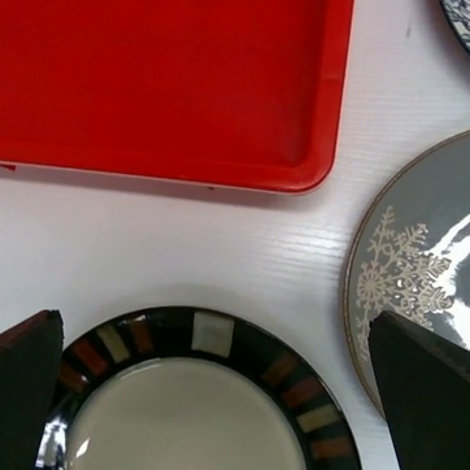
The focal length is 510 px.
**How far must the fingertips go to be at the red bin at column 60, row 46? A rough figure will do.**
30 centimetres in a straight line.

